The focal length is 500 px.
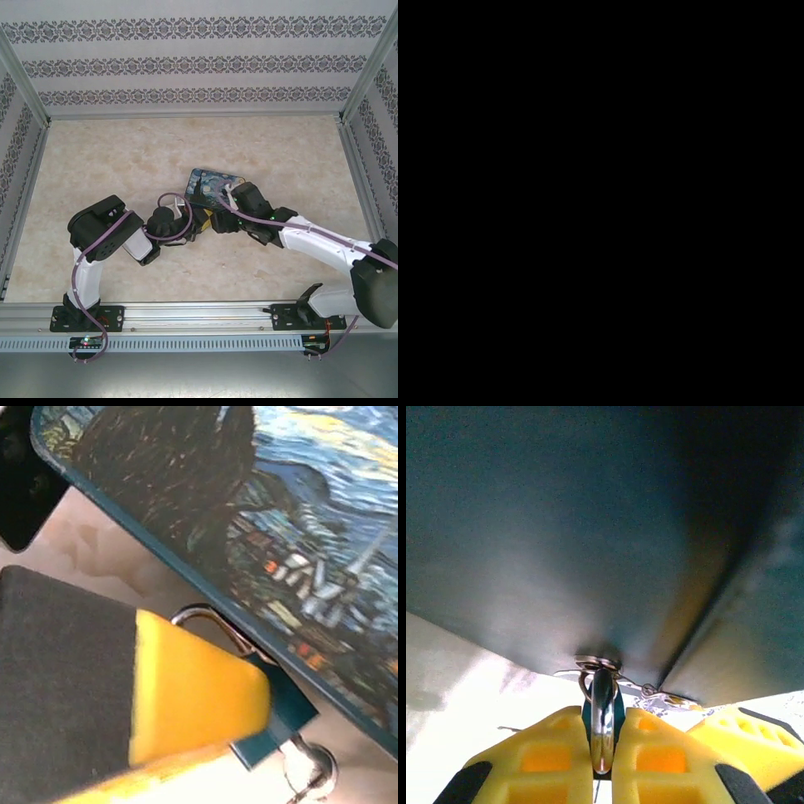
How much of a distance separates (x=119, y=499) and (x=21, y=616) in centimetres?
3.8

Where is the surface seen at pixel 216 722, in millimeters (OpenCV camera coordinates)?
(4, 27, 115)

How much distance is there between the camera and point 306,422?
120 mm

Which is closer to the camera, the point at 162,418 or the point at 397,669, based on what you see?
the point at 397,669

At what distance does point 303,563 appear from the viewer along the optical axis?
0.111m

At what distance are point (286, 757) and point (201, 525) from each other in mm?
93

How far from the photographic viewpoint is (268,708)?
0.127m

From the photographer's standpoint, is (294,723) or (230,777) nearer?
(294,723)

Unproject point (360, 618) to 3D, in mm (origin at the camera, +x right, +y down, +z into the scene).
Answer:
(34, 3, 103)

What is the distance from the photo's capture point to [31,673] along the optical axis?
0.365 ft

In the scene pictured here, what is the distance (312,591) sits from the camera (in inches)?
4.25

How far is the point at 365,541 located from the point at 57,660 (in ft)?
0.236

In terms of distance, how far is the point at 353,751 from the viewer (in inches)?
6.47

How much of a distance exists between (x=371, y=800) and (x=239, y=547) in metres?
0.102

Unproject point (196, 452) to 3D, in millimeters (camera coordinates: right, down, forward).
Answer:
(0, -38, 128)

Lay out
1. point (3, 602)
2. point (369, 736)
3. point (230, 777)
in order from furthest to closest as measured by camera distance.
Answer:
point (230, 777), point (3, 602), point (369, 736)

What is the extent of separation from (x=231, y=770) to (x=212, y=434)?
0.372 ft

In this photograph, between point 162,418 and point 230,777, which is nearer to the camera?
point 162,418

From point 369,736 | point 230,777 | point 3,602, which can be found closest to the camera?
point 369,736

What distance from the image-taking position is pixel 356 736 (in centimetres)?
16.5

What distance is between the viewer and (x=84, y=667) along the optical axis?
111mm

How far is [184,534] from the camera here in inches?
4.83

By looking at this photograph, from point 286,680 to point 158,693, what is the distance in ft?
0.123
